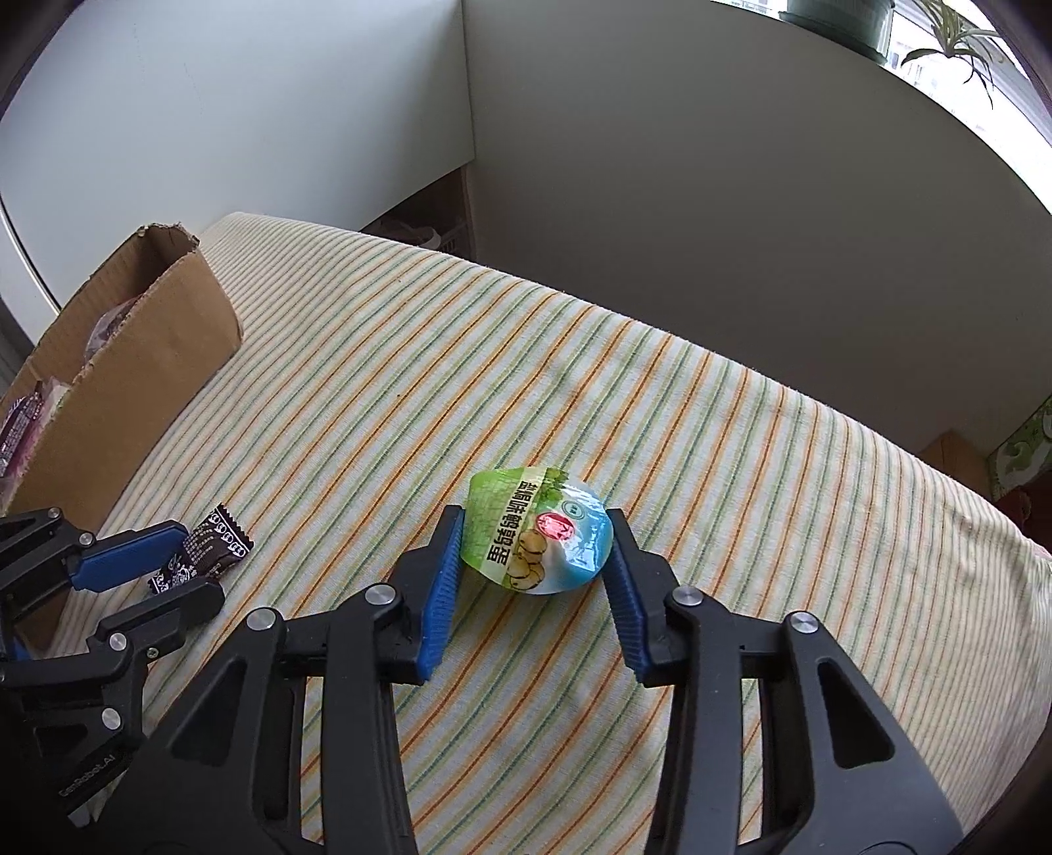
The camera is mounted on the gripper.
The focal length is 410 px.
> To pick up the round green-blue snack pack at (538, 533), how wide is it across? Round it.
around 4 centimetres
